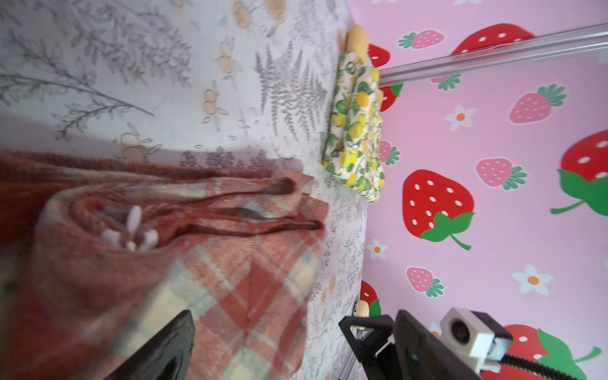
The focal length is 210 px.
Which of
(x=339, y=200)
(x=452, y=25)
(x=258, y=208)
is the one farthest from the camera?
(x=452, y=25)

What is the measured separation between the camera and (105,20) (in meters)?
0.104

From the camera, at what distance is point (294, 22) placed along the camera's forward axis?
23.3 centimetres

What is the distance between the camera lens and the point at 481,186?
20.75 inches

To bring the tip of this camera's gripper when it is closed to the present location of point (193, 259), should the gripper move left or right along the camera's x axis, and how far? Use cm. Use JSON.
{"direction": "left", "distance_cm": 5.4}

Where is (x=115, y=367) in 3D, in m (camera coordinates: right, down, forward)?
(-0.071, 0.062, 0.084)

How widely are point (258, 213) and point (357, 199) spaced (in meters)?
0.399

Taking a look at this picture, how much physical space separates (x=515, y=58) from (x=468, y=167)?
0.235 m

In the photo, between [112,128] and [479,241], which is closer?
[112,128]

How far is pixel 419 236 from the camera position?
0.601 metres

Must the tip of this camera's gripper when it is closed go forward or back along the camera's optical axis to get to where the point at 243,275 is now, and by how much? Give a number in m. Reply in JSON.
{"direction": "forward", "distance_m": 0.055}

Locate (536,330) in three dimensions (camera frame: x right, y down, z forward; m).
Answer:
(0.551, 0.277, 0.482)

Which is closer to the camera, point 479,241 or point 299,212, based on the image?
point 299,212

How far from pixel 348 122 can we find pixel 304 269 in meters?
0.217

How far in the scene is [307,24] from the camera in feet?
0.841

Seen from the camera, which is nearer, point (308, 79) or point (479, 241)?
point (308, 79)

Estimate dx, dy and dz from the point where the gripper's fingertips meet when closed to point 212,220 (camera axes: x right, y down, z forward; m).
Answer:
(-0.049, -0.039, 0.033)

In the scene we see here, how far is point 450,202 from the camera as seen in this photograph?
0.561 meters

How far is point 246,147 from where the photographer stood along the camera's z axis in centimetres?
19.0

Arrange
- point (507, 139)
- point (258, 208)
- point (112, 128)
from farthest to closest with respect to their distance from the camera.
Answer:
point (507, 139) > point (258, 208) > point (112, 128)

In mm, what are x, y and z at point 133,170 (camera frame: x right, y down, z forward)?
(-91, -15, 120)

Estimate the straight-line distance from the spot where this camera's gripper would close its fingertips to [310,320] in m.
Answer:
0.284

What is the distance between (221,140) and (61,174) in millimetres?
95

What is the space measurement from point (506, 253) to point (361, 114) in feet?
1.672

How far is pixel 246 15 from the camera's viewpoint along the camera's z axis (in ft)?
0.582

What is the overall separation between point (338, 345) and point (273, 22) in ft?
1.880

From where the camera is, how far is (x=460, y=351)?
0.205 m
